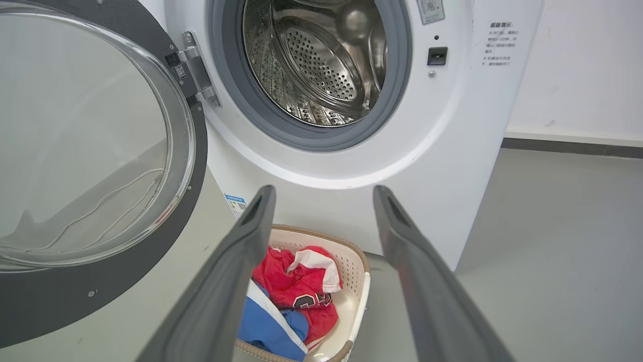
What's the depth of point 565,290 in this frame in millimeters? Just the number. 506
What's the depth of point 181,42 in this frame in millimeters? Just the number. 446
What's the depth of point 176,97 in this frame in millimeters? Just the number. 425
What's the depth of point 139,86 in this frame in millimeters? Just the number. 383
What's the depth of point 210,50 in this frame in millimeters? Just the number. 441
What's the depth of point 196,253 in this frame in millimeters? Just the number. 741
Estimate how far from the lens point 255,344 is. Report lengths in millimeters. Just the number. 417
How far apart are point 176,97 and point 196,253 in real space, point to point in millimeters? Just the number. 500
